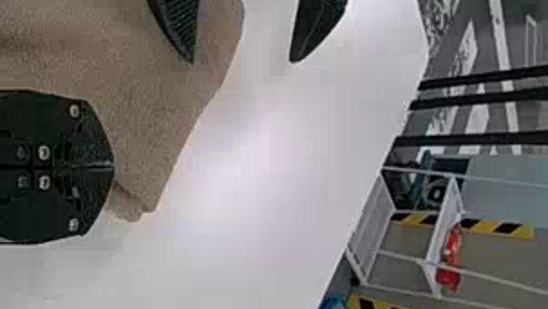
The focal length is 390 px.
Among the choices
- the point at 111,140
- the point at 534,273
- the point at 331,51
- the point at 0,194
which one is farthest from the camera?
the point at 534,273

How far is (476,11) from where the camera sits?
4.354m

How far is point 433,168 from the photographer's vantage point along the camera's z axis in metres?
2.747

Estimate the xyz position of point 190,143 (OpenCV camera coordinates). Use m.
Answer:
(-0.071, -0.009, 0.329)

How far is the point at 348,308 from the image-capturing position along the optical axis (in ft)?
7.191

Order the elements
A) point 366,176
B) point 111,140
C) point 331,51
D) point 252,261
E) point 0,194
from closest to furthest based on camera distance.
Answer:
point 0,194, point 111,140, point 252,261, point 331,51, point 366,176

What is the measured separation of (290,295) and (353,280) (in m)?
1.927

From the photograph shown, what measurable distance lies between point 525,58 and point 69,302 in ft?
25.503

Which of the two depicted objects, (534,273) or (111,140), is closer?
(111,140)

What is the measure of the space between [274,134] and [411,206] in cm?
231.5

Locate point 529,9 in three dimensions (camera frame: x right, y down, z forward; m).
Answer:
(4.068, -2.318, 6.639)

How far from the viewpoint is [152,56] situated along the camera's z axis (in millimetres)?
251

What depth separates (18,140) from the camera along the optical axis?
0.446 ft

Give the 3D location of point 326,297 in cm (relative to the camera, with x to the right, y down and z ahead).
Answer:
(26.6, 73.8, 202.8)

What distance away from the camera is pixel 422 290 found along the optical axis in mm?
2046

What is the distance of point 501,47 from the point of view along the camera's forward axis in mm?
5278

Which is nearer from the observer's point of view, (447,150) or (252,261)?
(252,261)

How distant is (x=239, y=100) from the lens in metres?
0.376

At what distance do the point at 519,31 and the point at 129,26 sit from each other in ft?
23.937

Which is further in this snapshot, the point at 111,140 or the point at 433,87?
the point at 433,87

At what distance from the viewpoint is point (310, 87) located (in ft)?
1.531

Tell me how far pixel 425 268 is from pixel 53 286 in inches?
71.05

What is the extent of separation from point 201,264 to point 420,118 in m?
2.903
